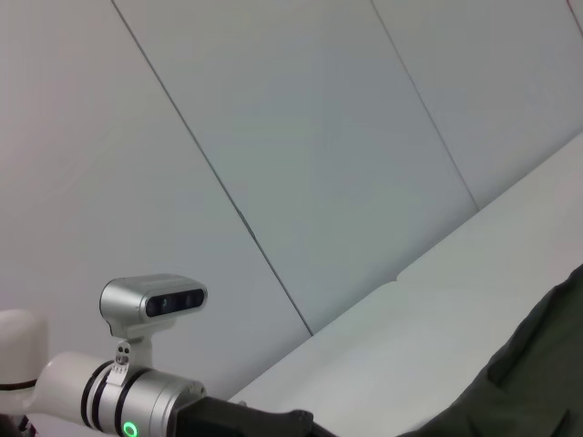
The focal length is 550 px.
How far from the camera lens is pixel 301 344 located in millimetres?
901

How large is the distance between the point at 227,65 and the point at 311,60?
0.138 metres

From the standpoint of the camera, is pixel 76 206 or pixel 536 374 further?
pixel 76 206

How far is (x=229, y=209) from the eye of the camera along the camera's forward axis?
850mm

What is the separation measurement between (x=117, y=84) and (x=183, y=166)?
145 millimetres

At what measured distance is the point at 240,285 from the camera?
2.833 ft

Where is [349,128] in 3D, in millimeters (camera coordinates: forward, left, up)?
(915, -88, 154)

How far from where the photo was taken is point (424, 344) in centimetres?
64.7

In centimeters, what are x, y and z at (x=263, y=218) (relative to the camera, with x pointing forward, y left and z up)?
(87.1, 5.1, 0.4)

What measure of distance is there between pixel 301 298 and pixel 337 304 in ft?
0.213

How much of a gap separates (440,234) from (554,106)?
34.4 centimetres

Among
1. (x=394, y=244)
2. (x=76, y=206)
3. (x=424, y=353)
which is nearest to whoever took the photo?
(x=424, y=353)

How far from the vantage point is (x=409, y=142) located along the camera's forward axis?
3.137 feet

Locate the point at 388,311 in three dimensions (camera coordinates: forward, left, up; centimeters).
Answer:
(79.9, -13.4, -13.0)

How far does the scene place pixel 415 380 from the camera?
0.587 m

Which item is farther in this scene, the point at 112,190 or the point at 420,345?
the point at 112,190

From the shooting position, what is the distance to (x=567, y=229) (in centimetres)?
71.5

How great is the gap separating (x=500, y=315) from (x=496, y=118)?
20.46 inches

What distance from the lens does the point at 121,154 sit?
791 millimetres

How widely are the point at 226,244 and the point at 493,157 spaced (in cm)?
52.1

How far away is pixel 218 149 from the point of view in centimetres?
83.9

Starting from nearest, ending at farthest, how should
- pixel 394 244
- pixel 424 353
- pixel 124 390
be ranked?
1. pixel 124 390
2. pixel 424 353
3. pixel 394 244

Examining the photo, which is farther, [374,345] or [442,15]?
[442,15]
